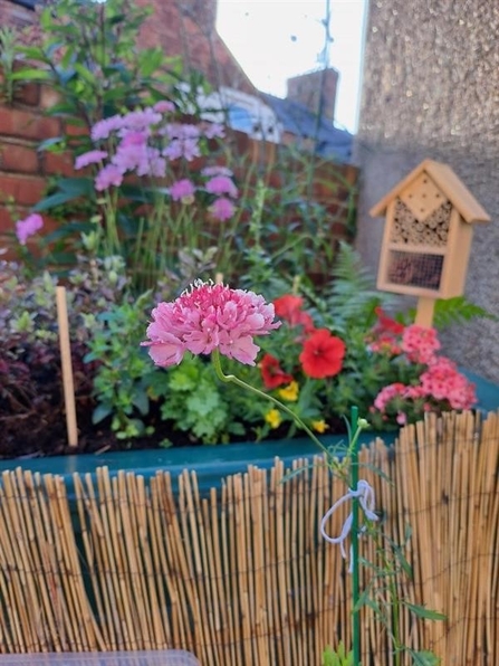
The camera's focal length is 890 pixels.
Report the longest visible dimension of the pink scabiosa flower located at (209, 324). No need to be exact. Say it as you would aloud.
Six centimetres
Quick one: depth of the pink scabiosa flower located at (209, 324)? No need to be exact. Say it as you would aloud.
Forty-four centimetres
